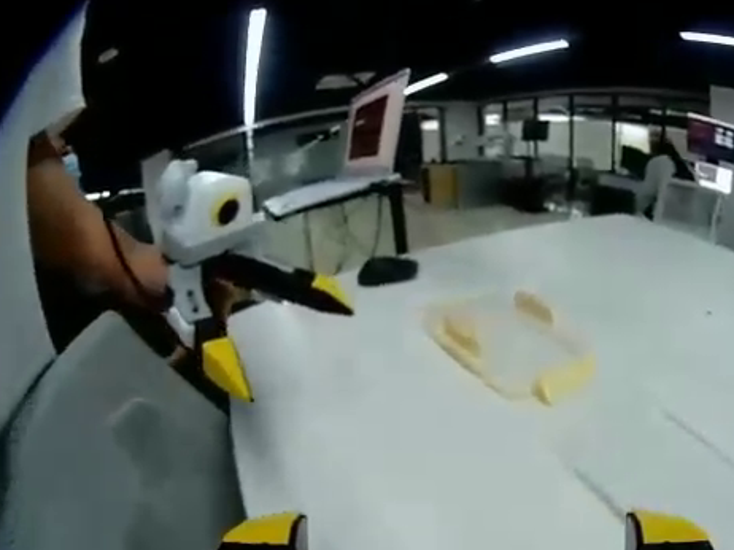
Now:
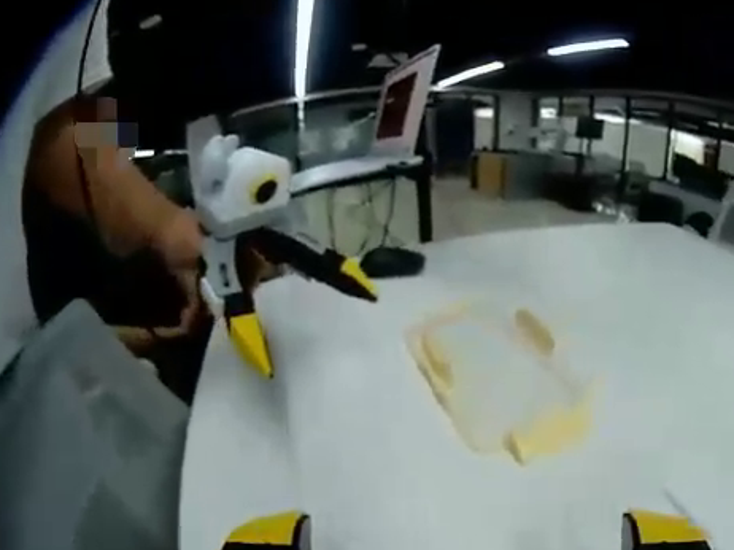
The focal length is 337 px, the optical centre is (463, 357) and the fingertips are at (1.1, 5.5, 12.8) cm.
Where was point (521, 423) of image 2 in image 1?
[543, 375]
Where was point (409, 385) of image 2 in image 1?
[433, 363]
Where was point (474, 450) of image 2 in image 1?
[505, 398]
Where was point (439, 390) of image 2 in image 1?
[466, 359]
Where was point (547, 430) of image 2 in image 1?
[564, 378]
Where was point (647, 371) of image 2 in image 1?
[630, 331]
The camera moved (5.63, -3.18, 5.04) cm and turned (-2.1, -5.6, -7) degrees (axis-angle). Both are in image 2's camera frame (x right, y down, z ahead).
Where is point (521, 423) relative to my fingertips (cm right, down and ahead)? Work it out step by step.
In image 1: (543, 375)
Lens distortion: small
Without the rotation = (543, 375) rotated by (2.1, 5.6, 7) degrees = (576, 375)
Parallax in x = 576 - 521 = 55 px
Pixels from centre = 576 - 463 = 113 px
Depth = (focal length × move right - pixels from centre × move ahead) / parallax = (337 × 5.63 - 113 × 5.04) / 55 = (1897.31 - 569.52) / 55 = 1327.79 / 55 = 24.1 cm
Right of the camera ≈ 4.3 cm
Down from the camera ≈ 4.9 cm
From the fingertips = (right, down, depth) - fingertips = (4.3, 4.9, 24.1) - (1.1, 5.5, 12.8) = (3.2, -0.6, 11.3) cm
Would the fingertips close on that exact spot? no
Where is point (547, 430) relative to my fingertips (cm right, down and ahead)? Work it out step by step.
In image 1: (564, 378)
Lens distortion: small
Without the rotation = (564, 378) rotated by (2.1, 5.6, 7) degrees = (598, 381)
Parallax in x = 598 - 547 = 51 px
Pixels from centre = 598 - 463 = 135 px
Depth = (focal length × move right - pixels from centre × move ahead) / parallax = (337 × 5.63 - 135 × 5.04) / 51 = (1897.31 - 680.4) / 51 = 1216.91 / 51 = 23.9 cm
Right of the camera ≈ 6.2 cm
Down from the camera ≈ 5.4 cm
From the fingertips = (right, down, depth) - fingertips = (6.2, 5.4, 23.9) - (1.1, 5.5, 12.8) = (5.1, -0.1, 11.1) cm
Would the fingertips close on that exact spot? no
